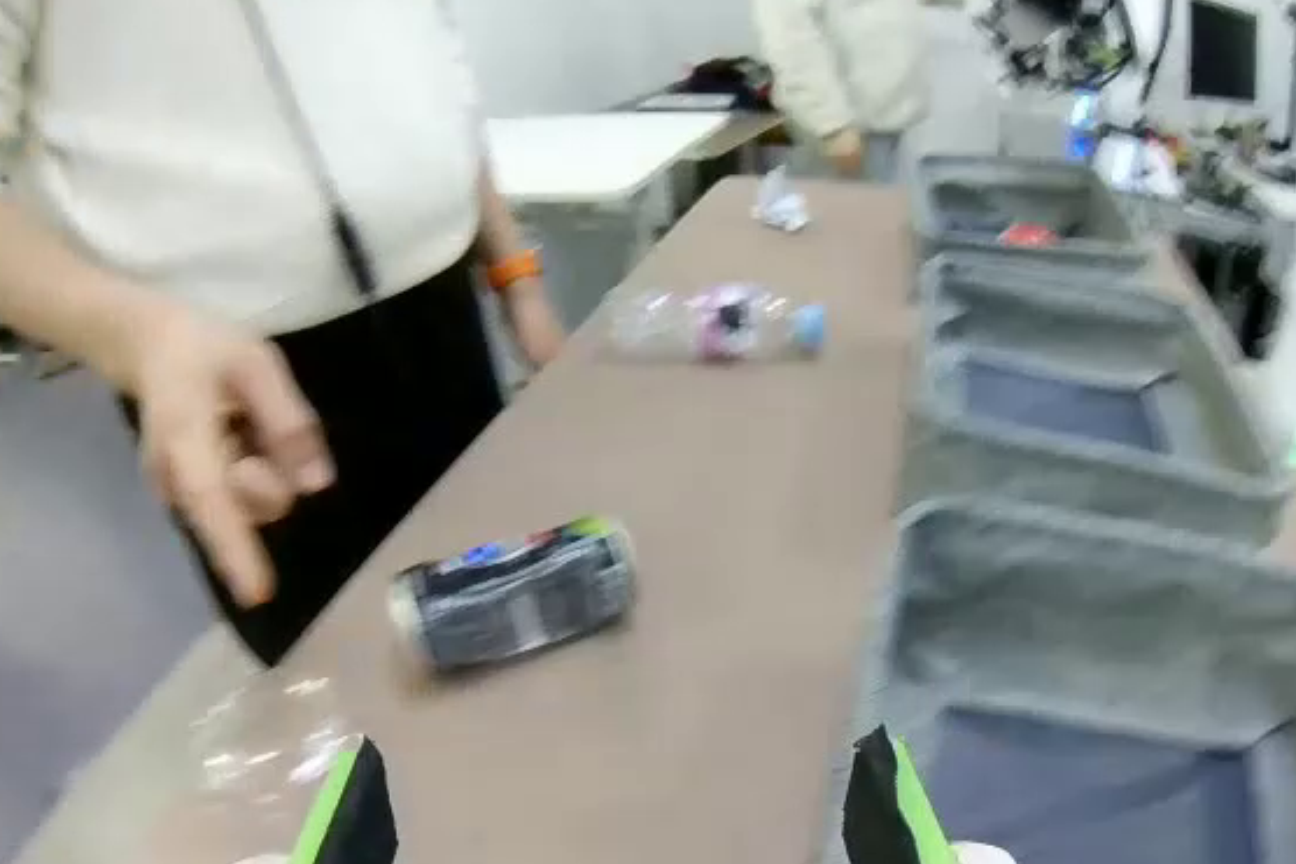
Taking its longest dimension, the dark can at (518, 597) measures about 11.5 cm.
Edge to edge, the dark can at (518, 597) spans 5.5 cm.
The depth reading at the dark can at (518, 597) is 39.2 cm.
